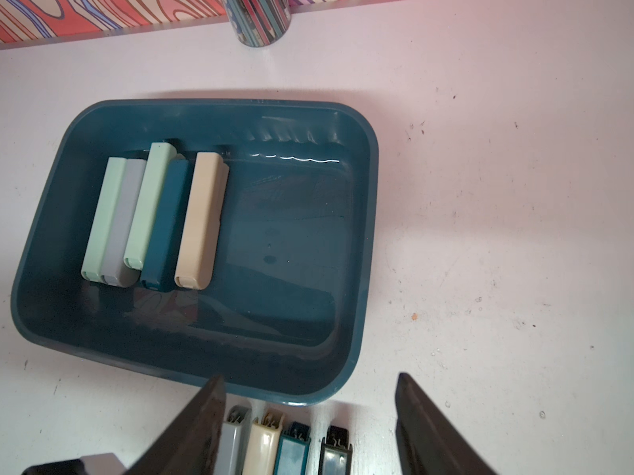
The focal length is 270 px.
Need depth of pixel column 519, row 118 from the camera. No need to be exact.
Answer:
~0.30 meters.
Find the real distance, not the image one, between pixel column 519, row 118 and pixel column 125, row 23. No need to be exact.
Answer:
~0.59 meters.
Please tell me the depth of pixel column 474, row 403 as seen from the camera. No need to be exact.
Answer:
~0.25 meters.
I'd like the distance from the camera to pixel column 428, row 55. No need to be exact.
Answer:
~0.33 meters.
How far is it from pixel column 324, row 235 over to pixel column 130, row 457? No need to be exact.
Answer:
~0.30 meters.
